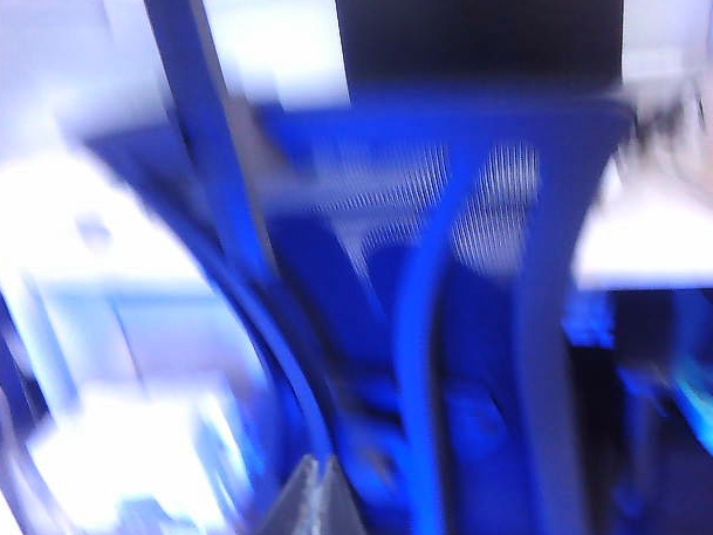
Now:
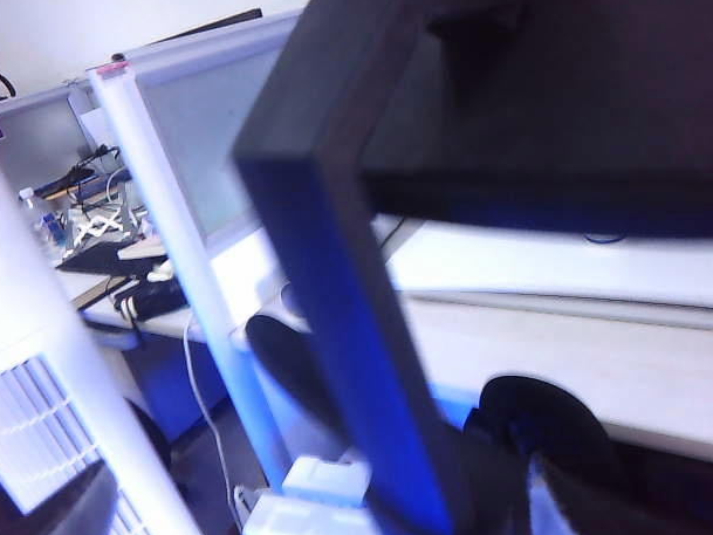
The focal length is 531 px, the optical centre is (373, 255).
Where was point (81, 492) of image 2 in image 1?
on the gripper
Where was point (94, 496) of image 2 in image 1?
on the gripper
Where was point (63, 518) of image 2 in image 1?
on the gripper
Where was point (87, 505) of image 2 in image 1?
on the gripper
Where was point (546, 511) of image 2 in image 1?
on the gripper
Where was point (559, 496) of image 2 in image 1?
on the gripper
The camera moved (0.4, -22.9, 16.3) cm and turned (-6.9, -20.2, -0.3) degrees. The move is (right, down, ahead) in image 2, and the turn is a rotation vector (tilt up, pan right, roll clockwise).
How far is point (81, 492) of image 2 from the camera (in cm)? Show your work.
Same point in image 1: it moves with the camera, so can't triangulate
Depth ≈ 8.5 cm
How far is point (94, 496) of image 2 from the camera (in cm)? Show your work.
Same point in image 1: it moves with the camera, so can't triangulate
Depth ≈ 8.8 cm
